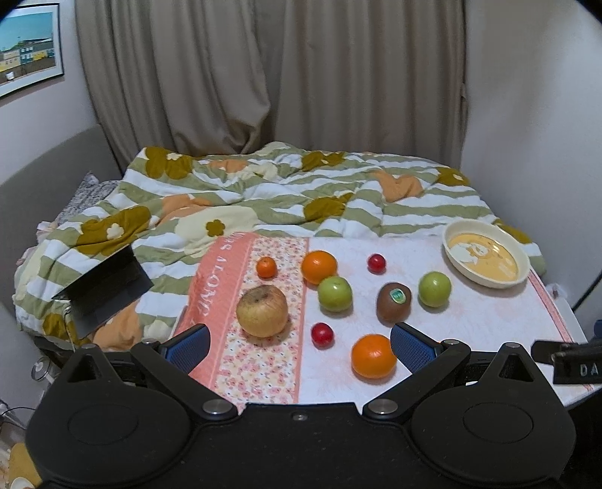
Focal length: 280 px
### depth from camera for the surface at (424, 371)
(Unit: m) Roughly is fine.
0.08 m

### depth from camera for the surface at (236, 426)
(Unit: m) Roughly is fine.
0.05 m

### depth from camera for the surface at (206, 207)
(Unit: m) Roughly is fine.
0.97 m

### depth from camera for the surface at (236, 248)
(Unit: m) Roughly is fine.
0.53 m

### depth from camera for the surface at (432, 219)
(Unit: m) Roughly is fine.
0.92 m

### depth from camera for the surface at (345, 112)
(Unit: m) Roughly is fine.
1.40 m

